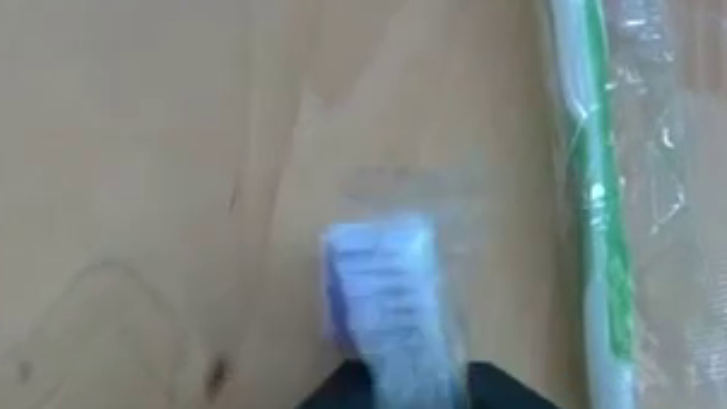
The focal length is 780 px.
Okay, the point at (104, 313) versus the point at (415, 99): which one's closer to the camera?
the point at (104, 313)
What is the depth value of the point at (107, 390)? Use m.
0.085 m
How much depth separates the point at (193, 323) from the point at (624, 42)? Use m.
0.036 m
